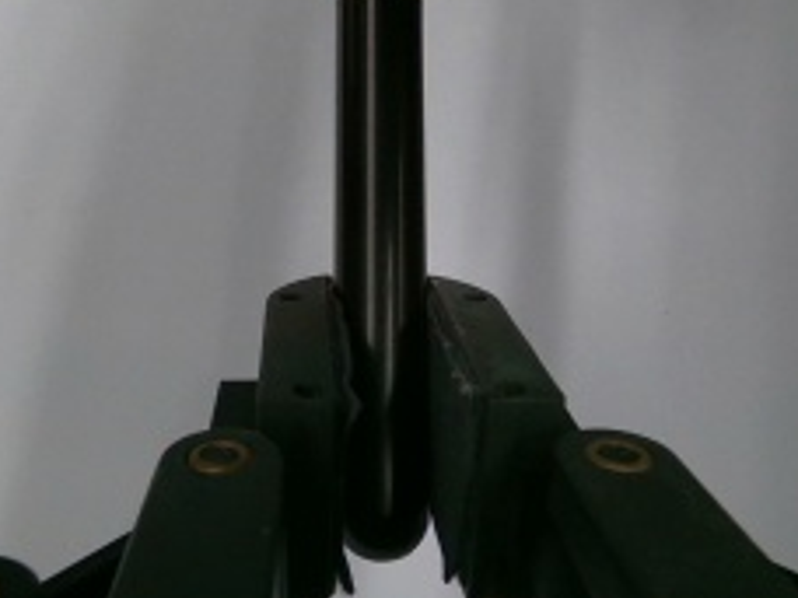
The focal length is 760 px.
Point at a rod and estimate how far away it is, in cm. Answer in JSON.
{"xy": [379, 5], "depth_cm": 9.9}
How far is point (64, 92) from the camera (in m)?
0.201
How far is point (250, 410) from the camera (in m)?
0.087
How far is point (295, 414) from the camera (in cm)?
8.0
